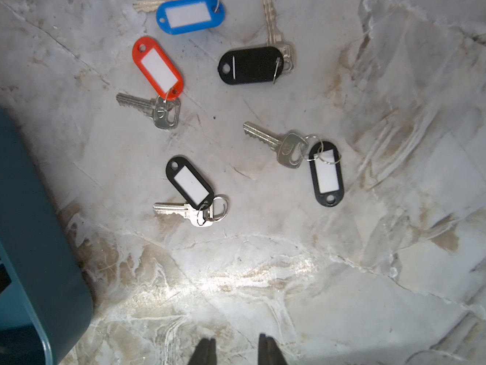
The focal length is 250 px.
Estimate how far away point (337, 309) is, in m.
0.218
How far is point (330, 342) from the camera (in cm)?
22.4
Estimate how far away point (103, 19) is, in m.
0.190
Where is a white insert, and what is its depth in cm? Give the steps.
Position in the image: (192, 14)
Edge pixels: (167, 18), (208, 10)
Apparent span = √((208 - 167)² + (18 - 10)²) = 42 px
Actual span ≈ 3.0 cm
Distance = focal length · actual span / apparent span = 250 · 3.0 / 42 = 17.9 cm
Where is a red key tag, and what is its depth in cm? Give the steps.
Position in the image: (151, 59)
Edge pixels: (146, 77), (169, 59)
Apparent span = √((169 - 146)² + (77 - 59)²) = 29 px
Actual span ≈ 2.2 cm
Distance = focal length · actual span / apparent span = 250 · 2.2 / 29 = 19.0 cm
